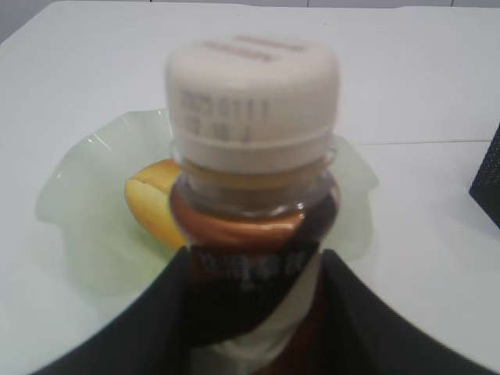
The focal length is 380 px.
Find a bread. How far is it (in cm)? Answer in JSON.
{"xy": [148, 187], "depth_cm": 25.3}
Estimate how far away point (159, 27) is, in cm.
72.4
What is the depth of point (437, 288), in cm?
26.0
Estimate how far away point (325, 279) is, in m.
0.10
